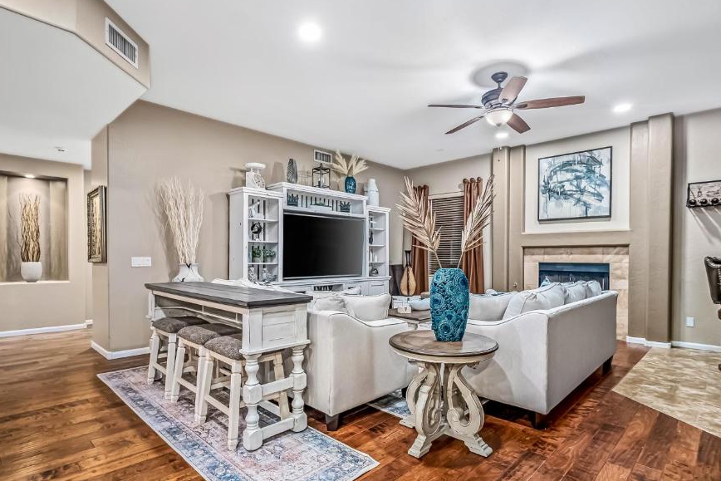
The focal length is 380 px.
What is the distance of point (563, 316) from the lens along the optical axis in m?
2.55

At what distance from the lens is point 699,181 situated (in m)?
4.50

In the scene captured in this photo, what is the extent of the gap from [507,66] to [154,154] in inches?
150

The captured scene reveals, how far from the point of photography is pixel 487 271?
6.33 m

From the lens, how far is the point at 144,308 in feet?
14.1

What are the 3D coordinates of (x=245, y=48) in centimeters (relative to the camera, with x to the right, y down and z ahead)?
(-94, -156, 318)

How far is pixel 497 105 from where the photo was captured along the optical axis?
3.53 metres

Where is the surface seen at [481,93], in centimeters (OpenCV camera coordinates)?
(126, -153, 402)

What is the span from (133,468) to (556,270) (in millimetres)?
5520

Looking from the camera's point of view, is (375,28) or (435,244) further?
(375,28)

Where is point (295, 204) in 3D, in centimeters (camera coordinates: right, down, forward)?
(-89, -49, 531)

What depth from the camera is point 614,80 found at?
3739 millimetres

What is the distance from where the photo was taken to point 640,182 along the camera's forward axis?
16.0 feet

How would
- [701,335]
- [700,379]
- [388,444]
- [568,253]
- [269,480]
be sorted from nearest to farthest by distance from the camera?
[269,480], [388,444], [700,379], [701,335], [568,253]

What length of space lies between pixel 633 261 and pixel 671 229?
556 millimetres

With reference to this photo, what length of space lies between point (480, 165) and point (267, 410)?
5.33 m

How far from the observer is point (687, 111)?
4530 mm

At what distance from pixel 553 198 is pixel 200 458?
5480 mm

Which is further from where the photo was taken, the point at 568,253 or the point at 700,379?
the point at 568,253

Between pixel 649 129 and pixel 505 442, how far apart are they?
448 cm

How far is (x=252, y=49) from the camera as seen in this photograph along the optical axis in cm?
319

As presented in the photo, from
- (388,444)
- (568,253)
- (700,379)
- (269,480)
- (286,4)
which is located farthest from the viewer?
(568,253)

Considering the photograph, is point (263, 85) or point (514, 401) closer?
point (514, 401)
